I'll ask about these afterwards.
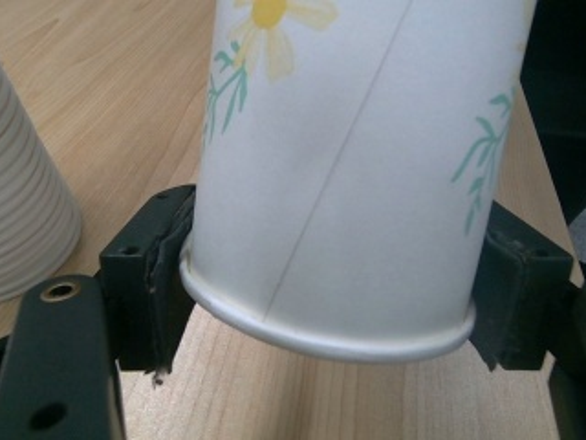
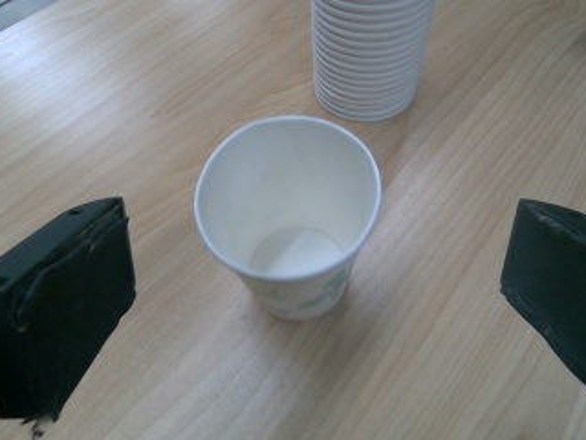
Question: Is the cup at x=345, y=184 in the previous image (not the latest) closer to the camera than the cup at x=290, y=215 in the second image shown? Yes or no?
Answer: yes

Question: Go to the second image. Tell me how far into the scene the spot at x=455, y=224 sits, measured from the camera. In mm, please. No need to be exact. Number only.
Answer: 226

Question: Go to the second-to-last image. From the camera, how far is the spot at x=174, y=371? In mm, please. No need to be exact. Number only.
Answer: 155

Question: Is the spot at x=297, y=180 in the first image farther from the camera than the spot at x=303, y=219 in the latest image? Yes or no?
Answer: no

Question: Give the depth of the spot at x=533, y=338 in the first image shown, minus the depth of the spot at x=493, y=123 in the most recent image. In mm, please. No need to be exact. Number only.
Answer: -202

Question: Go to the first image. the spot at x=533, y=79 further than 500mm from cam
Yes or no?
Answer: no

